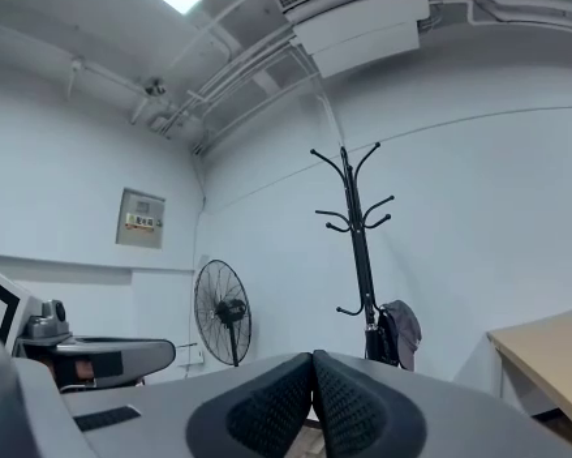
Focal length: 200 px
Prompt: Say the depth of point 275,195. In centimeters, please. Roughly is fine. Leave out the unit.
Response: 189

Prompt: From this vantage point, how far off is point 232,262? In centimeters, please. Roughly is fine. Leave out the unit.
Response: 201

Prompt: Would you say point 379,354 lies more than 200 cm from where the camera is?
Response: no

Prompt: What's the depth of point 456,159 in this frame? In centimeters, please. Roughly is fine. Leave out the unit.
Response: 107

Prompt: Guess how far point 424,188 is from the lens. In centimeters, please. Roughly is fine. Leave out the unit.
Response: 117

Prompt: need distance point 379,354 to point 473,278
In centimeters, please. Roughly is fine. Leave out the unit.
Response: 83

